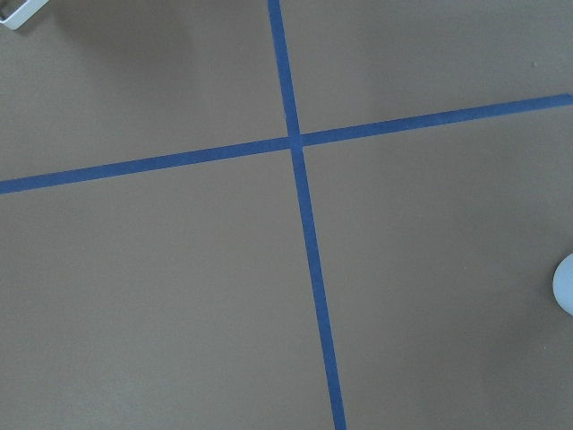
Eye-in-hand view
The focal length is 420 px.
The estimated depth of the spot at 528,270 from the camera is 35.7 centimetres.
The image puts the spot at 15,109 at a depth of 33.0 centimetres.
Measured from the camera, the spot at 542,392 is 36.5 centimetres away.
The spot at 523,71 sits 34.5 centimetres from the camera.
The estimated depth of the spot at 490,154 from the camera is 34.9 centimetres.
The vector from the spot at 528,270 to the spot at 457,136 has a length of 13.1 centimetres.
